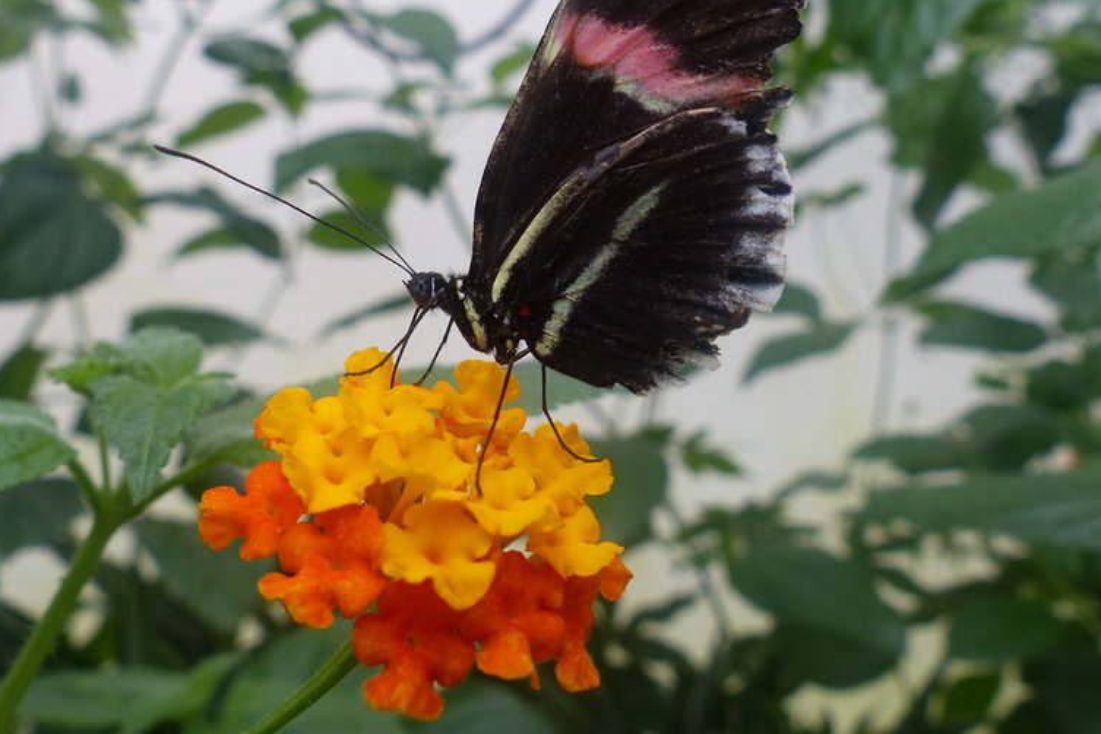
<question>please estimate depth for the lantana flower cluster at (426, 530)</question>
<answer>approximately 0.071 m</answer>
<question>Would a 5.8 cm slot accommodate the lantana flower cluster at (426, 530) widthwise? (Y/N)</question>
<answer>Y</answer>
